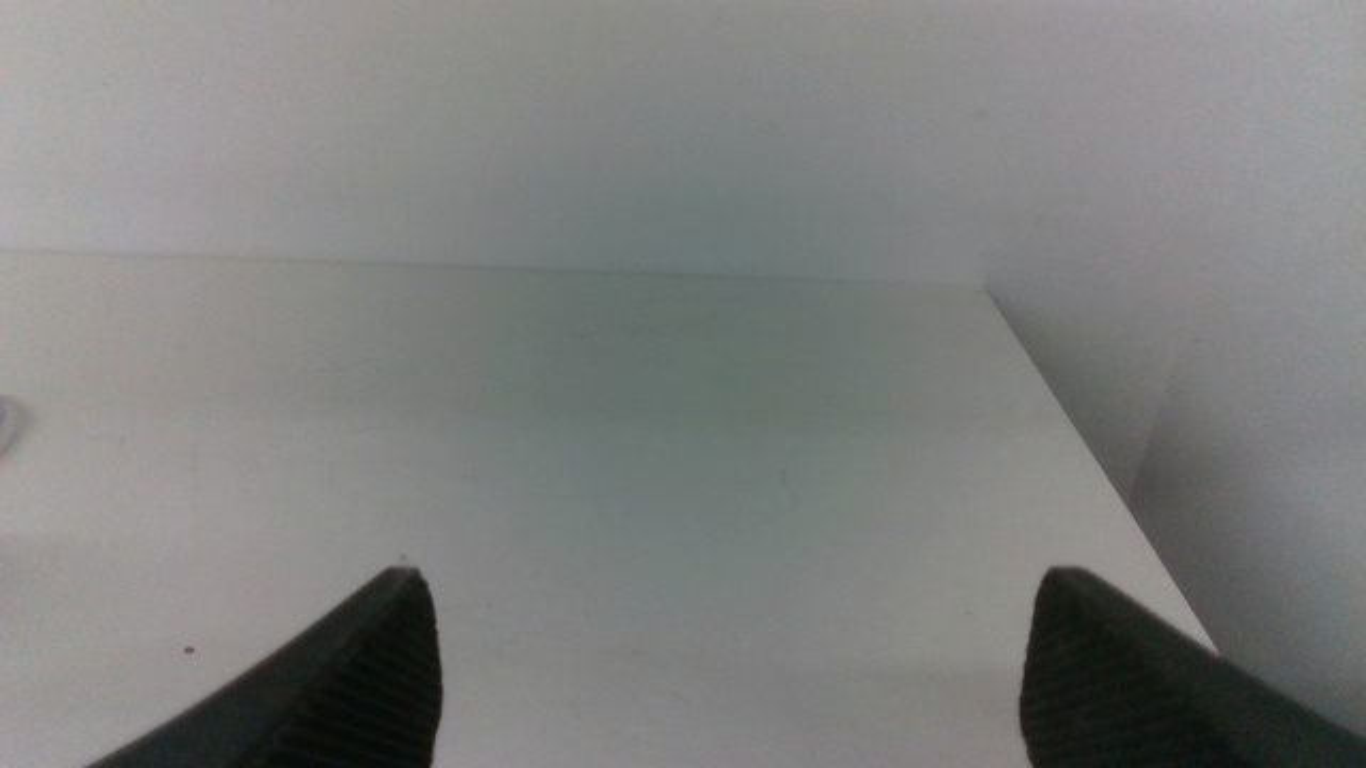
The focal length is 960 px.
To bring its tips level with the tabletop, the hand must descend 16 centimetres.
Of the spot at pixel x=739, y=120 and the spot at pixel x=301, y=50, the spot at pixel x=739, y=120 is lower.
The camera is 24 centimetres above the tabletop.
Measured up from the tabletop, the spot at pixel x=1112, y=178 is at 8 centimetres.
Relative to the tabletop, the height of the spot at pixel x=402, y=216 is 4 centimetres.
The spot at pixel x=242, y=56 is 13 centimetres above the tabletop.
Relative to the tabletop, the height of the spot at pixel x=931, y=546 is 0 centimetres.
